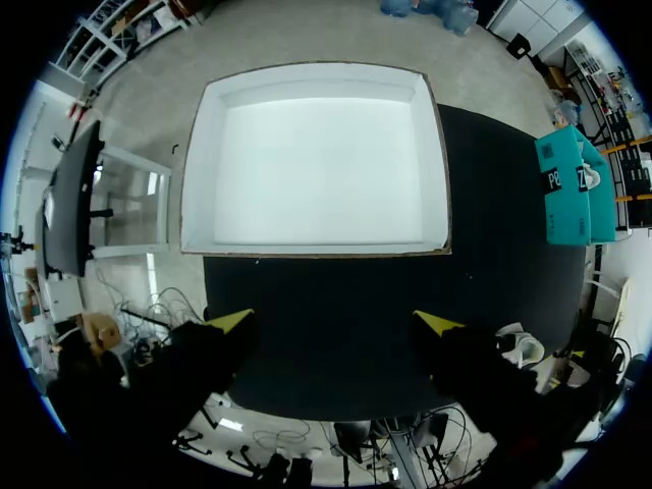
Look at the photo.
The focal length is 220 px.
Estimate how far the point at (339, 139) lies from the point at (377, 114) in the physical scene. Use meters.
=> Looks like 0.092 m.
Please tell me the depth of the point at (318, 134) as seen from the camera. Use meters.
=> Depth: 0.350 m.
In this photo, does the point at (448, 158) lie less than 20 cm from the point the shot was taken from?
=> no
